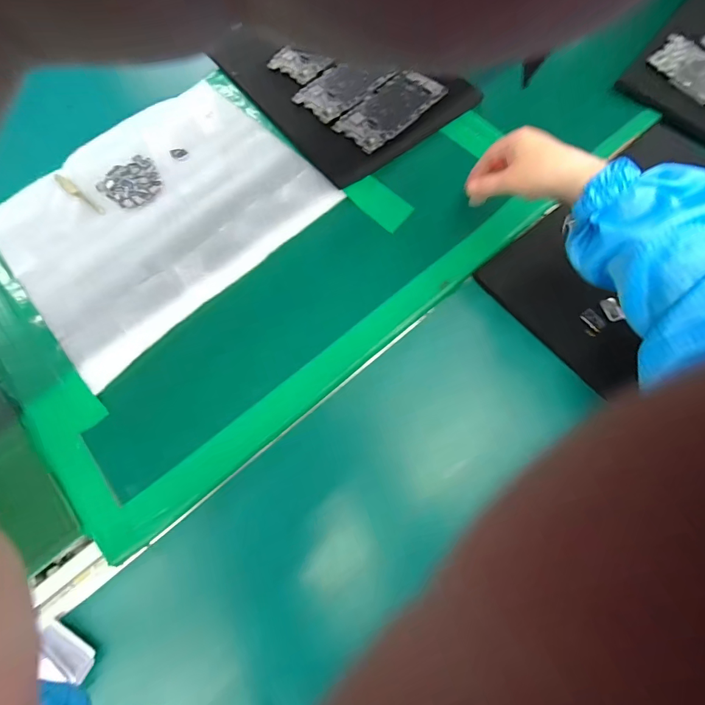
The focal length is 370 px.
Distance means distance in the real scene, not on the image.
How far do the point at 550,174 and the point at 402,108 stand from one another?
0.262 meters

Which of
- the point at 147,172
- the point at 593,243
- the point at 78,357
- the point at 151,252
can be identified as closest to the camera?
the point at 593,243

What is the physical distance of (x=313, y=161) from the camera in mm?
480

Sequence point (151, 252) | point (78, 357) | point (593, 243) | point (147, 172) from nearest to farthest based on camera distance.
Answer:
1. point (593, 243)
2. point (78, 357)
3. point (151, 252)
4. point (147, 172)

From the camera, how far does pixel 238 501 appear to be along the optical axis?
0.453 metres

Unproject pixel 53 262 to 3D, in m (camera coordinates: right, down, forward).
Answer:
(-0.355, -0.107, 0.443)

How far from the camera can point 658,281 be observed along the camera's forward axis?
0.961 feet

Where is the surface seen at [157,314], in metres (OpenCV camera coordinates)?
(-0.220, -0.043, 0.421)

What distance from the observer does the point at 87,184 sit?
484mm

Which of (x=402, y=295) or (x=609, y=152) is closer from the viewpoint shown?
(x=402, y=295)

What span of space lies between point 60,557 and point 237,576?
0.589 feet

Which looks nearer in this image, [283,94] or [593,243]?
[593,243]

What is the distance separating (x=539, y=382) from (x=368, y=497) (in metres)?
0.275

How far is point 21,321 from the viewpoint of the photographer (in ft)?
1.425

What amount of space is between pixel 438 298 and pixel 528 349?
4.76 inches

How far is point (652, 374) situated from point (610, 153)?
36.1 centimetres

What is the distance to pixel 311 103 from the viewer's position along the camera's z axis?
0.503 m

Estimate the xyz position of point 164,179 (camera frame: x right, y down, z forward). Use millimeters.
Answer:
(-245, -226, 487)

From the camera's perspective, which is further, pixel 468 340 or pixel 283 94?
pixel 283 94

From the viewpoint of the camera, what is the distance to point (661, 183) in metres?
0.298

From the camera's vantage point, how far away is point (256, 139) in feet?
1.631

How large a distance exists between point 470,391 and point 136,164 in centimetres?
53.5

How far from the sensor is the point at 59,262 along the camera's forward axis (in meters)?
0.442
